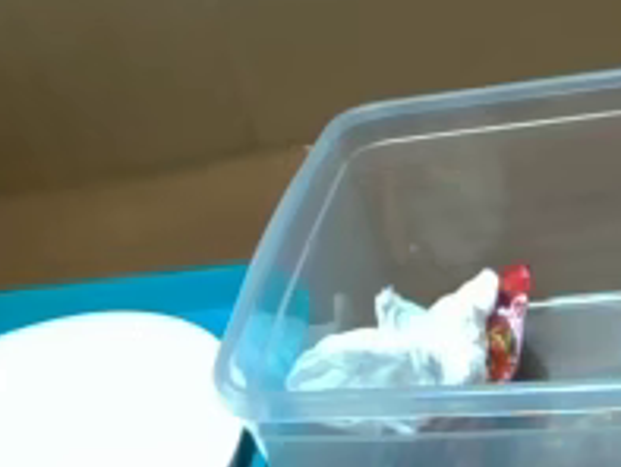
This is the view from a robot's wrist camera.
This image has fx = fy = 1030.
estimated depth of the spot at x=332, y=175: 0.387 m
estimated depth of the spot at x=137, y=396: 0.439 m
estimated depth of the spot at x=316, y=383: 0.315 m
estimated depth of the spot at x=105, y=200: 0.648 m
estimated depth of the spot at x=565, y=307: 0.425 m
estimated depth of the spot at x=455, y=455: 0.257 m
